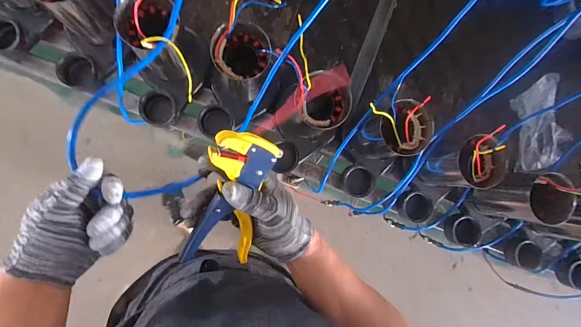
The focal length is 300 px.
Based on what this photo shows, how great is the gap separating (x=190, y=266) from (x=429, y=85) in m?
0.61

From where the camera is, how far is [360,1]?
0.66m

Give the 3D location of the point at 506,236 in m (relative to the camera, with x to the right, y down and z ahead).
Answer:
(0.483, 0.164, 0.680)

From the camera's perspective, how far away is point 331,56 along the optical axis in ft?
2.16

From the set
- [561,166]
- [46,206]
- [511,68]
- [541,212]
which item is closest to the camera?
[46,206]

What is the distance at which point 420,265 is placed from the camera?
4.782ft

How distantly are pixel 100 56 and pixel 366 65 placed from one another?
0.53 m

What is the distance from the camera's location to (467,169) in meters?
0.54

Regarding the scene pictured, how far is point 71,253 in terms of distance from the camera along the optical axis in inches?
12.15

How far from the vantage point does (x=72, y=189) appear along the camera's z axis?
30.4cm

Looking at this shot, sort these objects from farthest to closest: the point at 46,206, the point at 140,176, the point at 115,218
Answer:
the point at 140,176, the point at 115,218, the point at 46,206

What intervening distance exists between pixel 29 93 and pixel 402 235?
2.05 meters

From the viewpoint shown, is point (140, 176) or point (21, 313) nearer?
point (21, 313)

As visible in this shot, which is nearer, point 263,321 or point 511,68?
point 263,321

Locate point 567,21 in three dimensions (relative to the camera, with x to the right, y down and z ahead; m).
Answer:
(0.370, -0.191, 0.411)

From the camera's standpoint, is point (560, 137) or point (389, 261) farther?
point (389, 261)

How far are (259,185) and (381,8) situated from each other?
1.783ft

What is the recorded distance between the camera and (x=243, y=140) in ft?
1.00

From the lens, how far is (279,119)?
24.17 inches

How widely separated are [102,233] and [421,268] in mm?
1476

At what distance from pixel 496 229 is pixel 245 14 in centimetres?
71.9

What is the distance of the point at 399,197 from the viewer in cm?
64.7

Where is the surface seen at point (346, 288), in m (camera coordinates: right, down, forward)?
(0.072, 0.159, 0.387)
